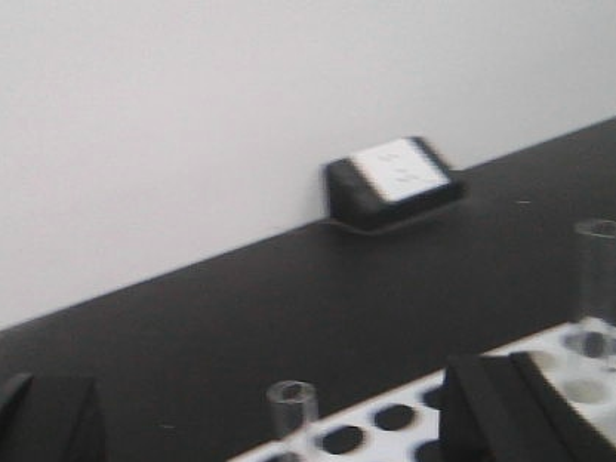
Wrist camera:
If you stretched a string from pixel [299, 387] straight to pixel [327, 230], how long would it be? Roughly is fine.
55 centimetres

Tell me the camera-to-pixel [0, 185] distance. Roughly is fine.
69 centimetres

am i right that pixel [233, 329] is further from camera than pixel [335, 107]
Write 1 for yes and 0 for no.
0

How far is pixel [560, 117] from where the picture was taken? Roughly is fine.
109 centimetres

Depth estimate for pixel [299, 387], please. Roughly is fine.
30 centimetres

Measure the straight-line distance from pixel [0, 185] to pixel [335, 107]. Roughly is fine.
39 centimetres

